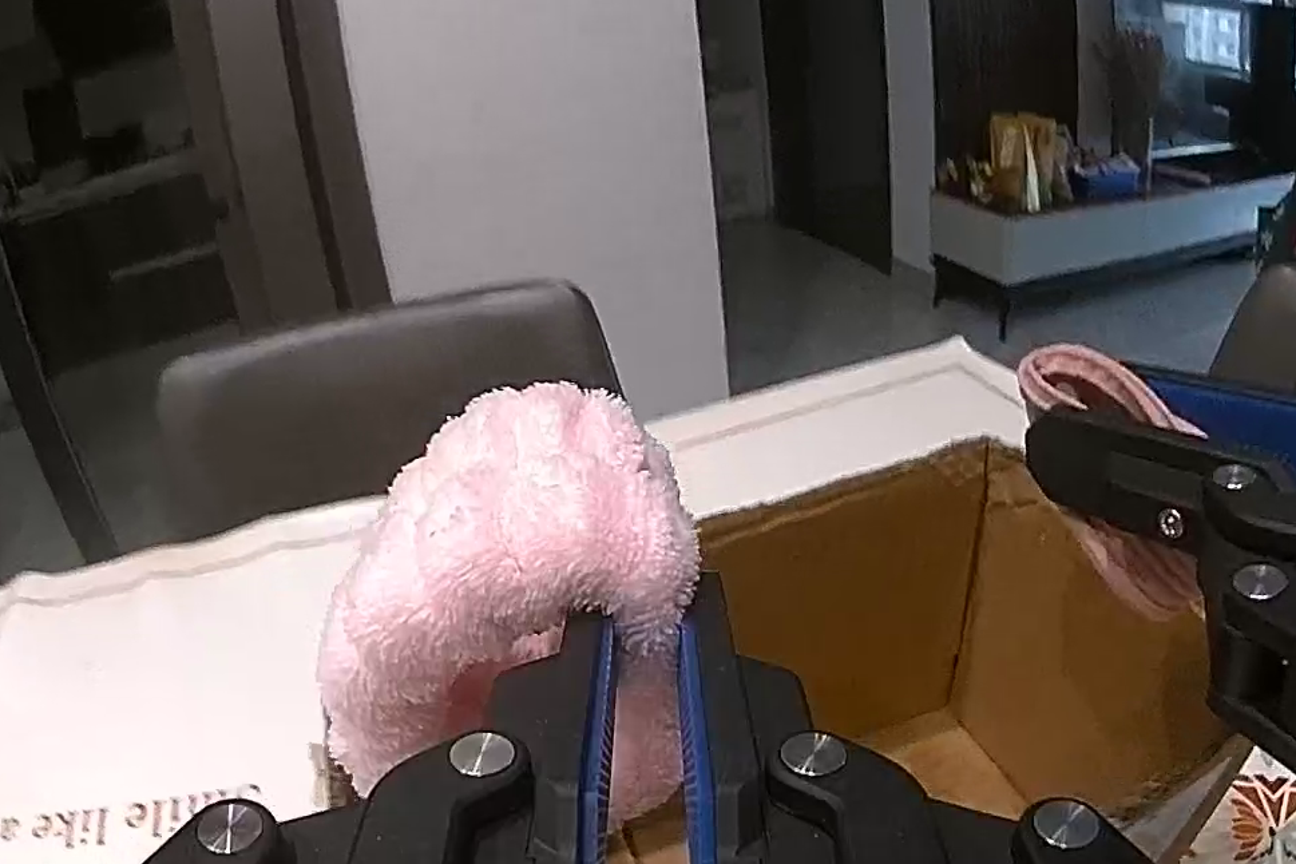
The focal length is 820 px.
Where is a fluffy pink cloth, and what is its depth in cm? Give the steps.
Position in the image: (538, 507)
Endpoints: (347, 573), (682, 616)
Size in pixels = √((682 - 347)² + (616 - 573)²) = 338 px
True size ≈ 4.8 cm
Depth = focal length · true size / size in pixels = 820 · 4.8 / 338 = 11.6 cm
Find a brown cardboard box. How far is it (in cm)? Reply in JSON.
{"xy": [947, 627], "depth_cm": 31.0}
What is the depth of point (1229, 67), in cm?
262.3
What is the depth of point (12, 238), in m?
2.560
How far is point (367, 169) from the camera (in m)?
1.238
